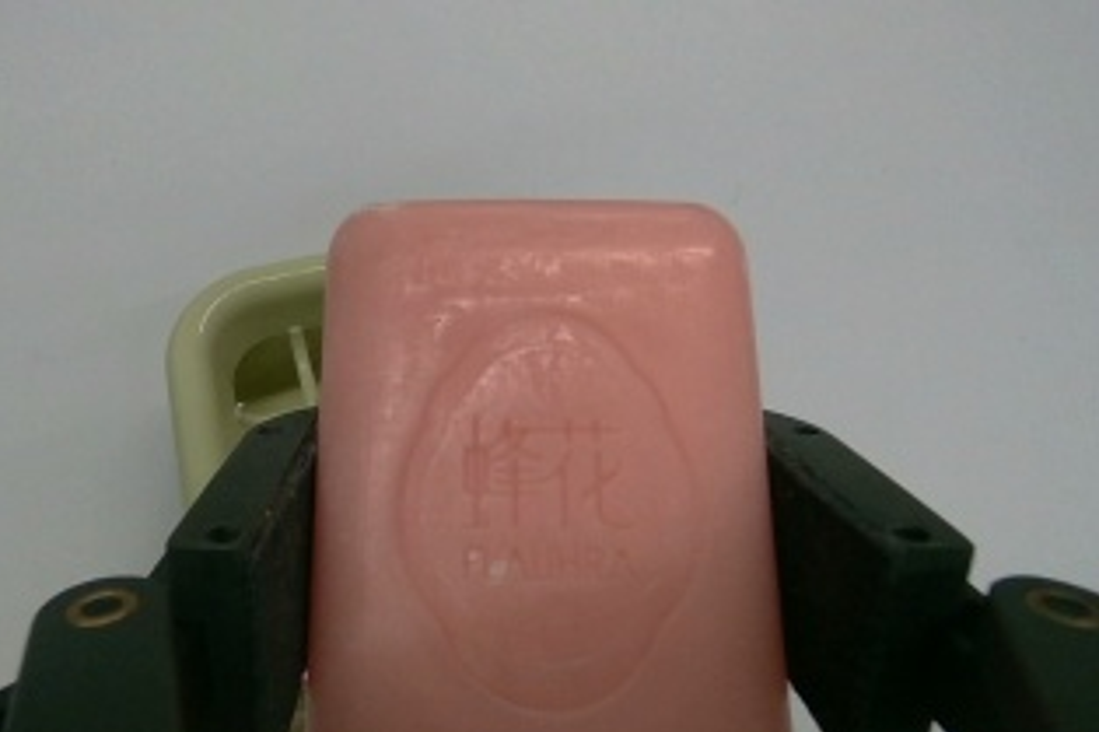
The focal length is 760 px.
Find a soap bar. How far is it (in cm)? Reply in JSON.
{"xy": [547, 691], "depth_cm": 7.5}
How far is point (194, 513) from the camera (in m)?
0.07
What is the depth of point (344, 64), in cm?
22.0
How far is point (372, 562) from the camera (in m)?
0.08
